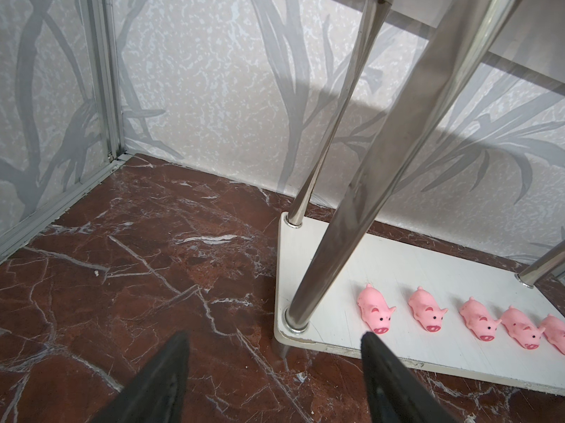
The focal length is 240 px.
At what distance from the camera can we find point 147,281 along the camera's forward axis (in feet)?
1.02

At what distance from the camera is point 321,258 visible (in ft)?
0.66

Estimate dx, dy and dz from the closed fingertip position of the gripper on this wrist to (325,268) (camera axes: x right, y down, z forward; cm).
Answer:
(3.7, -0.6, 10.3)

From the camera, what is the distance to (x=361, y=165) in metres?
0.16

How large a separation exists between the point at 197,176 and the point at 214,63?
0.698 ft

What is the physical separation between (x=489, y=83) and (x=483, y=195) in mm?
257

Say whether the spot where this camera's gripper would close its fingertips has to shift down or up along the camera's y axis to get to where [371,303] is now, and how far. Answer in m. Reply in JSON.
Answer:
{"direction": "down", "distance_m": 0.049}

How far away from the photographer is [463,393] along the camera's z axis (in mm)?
327

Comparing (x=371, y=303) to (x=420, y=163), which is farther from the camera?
(x=420, y=163)

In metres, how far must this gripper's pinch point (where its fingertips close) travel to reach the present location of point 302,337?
0.17

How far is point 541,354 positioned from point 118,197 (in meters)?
0.67

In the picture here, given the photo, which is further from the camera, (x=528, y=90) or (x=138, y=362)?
(x=528, y=90)

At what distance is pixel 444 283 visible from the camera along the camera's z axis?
384 mm

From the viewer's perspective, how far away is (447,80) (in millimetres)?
114

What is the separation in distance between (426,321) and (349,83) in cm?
28.1

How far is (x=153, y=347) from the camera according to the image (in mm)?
258

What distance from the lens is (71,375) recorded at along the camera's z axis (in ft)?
0.73

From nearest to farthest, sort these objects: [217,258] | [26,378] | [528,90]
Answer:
1. [26,378]
2. [217,258]
3. [528,90]

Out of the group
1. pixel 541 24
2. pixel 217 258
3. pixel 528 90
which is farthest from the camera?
pixel 528 90

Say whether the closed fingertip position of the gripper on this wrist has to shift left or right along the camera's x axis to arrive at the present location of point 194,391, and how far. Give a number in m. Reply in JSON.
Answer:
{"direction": "left", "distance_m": 0.088}

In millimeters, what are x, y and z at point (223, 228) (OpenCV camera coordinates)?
(-106, 29, 423)

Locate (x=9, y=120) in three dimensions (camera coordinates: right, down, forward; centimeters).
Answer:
(-38.0, -11.9, 32.2)

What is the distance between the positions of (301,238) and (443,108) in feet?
0.87

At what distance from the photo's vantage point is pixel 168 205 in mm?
426

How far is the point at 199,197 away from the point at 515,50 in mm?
610

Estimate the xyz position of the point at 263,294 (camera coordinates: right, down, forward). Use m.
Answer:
(-0.028, 0.114, 0.348)

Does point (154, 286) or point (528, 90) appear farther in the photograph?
point (528, 90)
